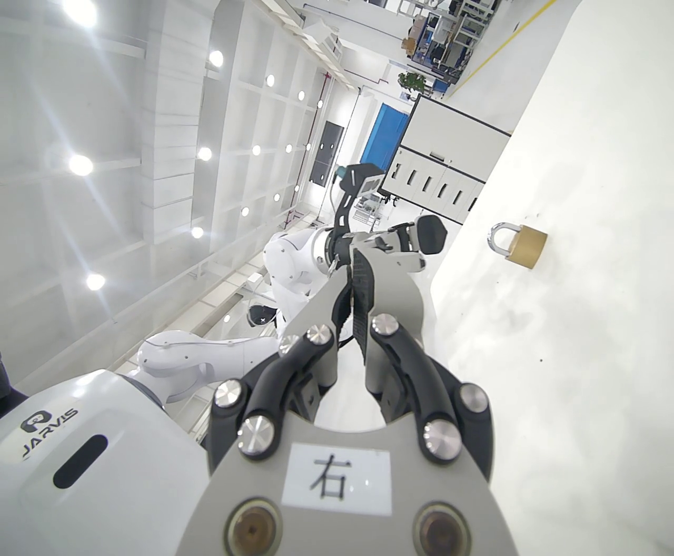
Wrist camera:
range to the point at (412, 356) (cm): 8
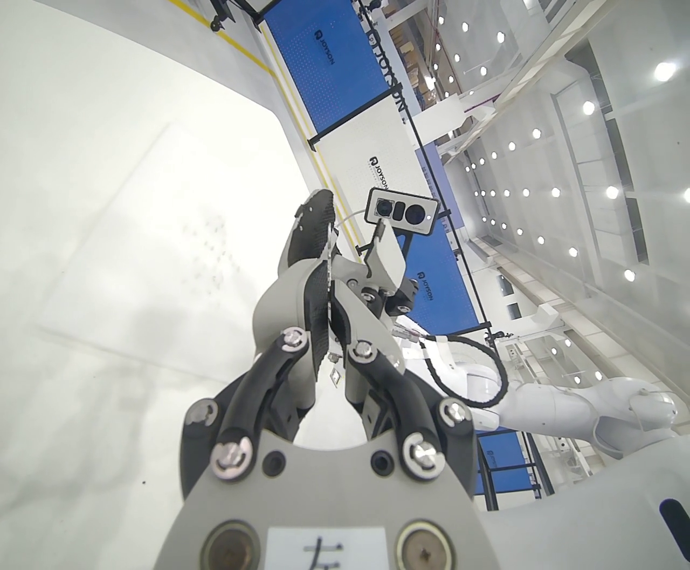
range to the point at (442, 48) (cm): 706
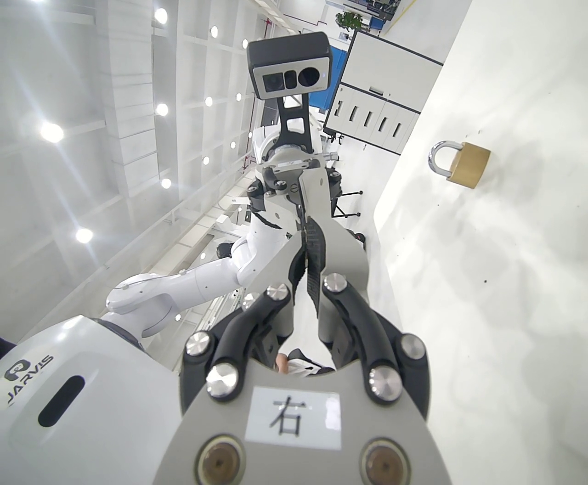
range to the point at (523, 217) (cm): 17
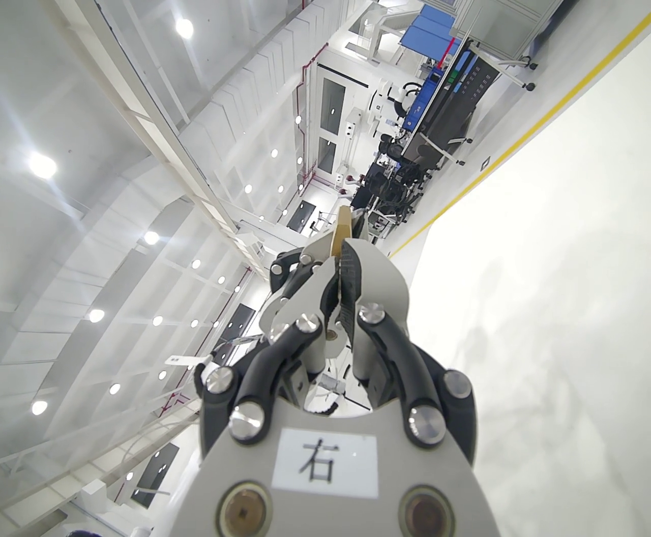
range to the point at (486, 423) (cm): 21
